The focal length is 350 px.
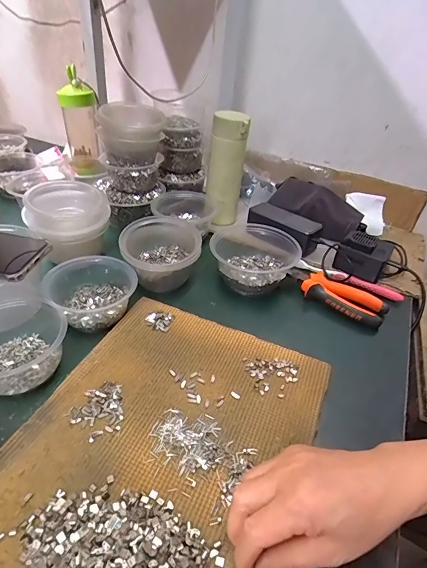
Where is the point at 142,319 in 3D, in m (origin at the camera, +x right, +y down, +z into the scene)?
(-0.095, 0.047, 0.469)

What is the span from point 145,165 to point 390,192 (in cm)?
47.8

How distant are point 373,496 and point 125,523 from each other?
0.183 meters

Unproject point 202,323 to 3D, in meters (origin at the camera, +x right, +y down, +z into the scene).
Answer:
(-0.014, 0.053, 0.472)

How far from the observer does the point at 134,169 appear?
0.604 meters

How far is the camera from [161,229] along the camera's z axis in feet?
1.829

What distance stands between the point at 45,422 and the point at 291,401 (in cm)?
25.3

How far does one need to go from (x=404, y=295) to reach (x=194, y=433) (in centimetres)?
39.4

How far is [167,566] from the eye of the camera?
0.257 meters

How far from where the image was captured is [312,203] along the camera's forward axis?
666 millimetres

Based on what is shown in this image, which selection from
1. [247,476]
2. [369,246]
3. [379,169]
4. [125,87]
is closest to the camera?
[247,476]

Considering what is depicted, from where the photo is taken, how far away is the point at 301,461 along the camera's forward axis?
0.266 m

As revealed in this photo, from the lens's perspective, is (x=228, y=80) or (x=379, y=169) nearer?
(x=228, y=80)

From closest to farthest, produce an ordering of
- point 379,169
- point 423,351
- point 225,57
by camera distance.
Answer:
1. point 423,351
2. point 225,57
3. point 379,169

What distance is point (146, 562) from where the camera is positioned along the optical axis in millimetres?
254

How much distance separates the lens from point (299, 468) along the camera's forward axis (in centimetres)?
25.8

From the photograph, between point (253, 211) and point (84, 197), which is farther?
point (253, 211)

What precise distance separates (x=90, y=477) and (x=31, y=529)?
0.053 metres

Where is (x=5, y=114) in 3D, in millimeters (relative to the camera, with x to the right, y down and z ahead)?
(-648, -527, 1099)

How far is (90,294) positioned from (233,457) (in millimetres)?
293

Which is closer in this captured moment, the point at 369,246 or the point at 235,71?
the point at 369,246

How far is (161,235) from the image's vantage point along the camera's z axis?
1.847 feet

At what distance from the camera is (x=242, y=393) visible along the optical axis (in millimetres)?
389
